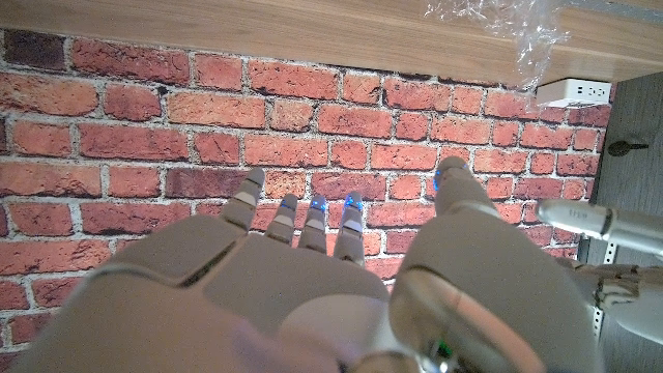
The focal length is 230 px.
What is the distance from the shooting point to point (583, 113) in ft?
2.201

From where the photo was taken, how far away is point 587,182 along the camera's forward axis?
0.714 meters

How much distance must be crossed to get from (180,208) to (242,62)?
30.3 centimetres

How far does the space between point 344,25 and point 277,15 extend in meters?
0.101

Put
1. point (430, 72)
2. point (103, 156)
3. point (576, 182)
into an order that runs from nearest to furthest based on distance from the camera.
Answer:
1. point (103, 156)
2. point (430, 72)
3. point (576, 182)

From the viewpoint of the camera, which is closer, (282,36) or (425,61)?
(282,36)

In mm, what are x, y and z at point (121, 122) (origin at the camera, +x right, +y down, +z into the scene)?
(-403, -126, 434)

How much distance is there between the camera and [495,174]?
2.076 ft

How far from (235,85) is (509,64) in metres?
0.569

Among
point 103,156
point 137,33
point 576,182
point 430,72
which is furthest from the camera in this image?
point 576,182

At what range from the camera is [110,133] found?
432 mm

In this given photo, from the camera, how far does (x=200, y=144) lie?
46.6 centimetres

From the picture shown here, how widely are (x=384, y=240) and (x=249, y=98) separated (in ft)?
1.429

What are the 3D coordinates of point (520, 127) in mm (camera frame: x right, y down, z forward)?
(507, -169, 630)

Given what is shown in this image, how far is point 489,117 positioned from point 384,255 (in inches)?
17.01

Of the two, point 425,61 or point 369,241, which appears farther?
point 369,241

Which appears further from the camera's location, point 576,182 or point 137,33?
point 576,182

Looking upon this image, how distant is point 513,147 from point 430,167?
0.259 m

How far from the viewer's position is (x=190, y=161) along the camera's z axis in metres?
0.467

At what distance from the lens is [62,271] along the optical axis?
44.8 cm

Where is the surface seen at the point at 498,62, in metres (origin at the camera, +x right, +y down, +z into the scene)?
(0.337, -0.252, 0.474)

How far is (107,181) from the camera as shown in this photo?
44.2 cm

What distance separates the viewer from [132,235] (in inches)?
18.27
